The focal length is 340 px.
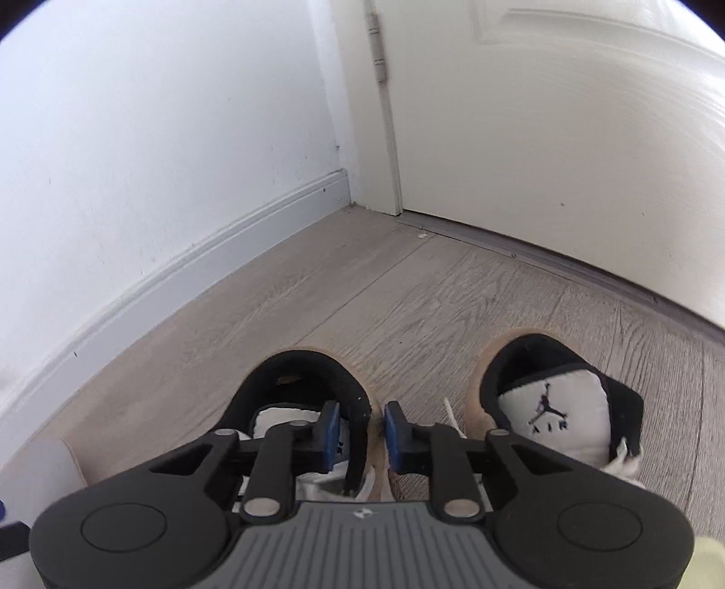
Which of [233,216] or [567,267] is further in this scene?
[233,216]

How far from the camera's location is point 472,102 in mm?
307

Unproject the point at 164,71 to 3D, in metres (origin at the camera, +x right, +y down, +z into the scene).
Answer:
(-0.232, -0.293, 0.257)

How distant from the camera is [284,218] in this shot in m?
0.47

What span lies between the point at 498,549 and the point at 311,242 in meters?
0.46

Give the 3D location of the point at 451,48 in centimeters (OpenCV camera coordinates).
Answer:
(9.7, -30.8, 27.4)

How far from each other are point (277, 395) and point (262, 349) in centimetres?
17.6

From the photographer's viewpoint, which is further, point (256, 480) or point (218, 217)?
point (218, 217)

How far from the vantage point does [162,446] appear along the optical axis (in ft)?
0.84

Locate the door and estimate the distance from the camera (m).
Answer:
(567, 136), 0.258 m

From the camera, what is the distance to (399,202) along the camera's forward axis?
479 millimetres

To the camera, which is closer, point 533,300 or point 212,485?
point 212,485

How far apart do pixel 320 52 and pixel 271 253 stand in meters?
0.32

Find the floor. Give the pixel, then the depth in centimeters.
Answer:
(317, 290), 38.4 centimeters

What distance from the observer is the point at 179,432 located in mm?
265

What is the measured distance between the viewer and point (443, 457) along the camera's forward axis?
7.5cm

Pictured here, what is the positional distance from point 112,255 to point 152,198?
84 millimetres

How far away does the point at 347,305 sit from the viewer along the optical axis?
1.178ft

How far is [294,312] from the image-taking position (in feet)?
1.19
